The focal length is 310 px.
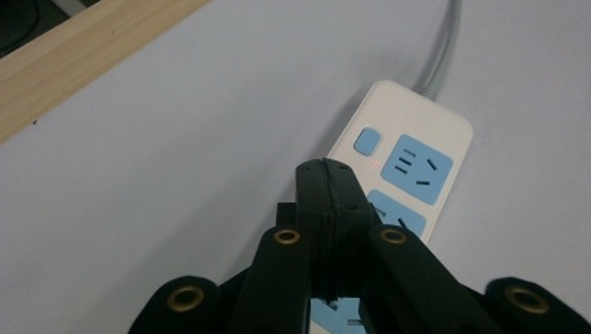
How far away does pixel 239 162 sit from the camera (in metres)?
0.21

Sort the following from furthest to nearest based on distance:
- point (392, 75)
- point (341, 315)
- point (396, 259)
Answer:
point (392, 75), point (341, 315), point (396, 259)

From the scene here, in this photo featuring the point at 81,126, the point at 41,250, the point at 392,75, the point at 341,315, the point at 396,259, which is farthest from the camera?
the point at 392,75

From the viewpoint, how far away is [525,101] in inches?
9.54

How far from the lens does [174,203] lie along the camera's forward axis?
20.1 centimetres

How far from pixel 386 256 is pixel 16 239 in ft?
0.74

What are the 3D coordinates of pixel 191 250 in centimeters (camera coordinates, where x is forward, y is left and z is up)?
(19.0, 6.3, -5.1)

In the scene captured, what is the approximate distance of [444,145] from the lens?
191 mm

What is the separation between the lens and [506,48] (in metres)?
0.26

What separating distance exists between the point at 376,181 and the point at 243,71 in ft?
0.44

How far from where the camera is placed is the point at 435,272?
6.0 cm

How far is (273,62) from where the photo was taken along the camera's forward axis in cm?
24.6

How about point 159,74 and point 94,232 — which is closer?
point 94,232

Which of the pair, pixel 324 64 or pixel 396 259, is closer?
pixel 396 259

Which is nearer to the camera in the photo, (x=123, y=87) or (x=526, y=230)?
(x=526, y=230)

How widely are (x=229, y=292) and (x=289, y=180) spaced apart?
0.15 meters

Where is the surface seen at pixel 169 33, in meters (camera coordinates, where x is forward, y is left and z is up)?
(0.253, 0.103, 0.109)

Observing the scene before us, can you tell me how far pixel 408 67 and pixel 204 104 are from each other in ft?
0.53

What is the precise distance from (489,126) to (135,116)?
25.9cm

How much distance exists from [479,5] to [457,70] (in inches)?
3.22

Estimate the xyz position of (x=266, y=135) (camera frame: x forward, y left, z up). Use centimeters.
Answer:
(22.2, 2.1, 2.3)

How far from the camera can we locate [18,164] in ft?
0.68

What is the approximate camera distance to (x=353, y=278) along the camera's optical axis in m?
0.08
